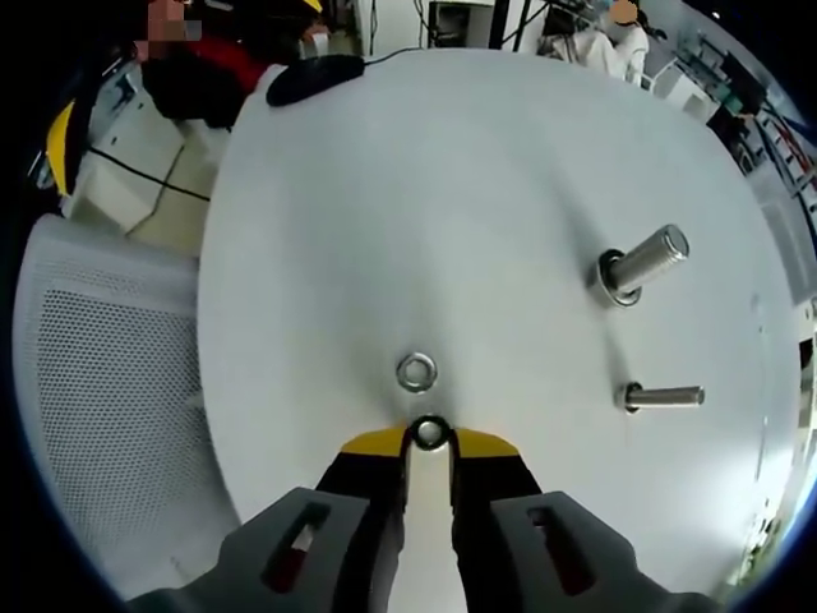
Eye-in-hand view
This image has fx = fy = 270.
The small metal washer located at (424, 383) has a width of 19 mm.
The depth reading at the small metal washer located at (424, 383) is 126 mm.
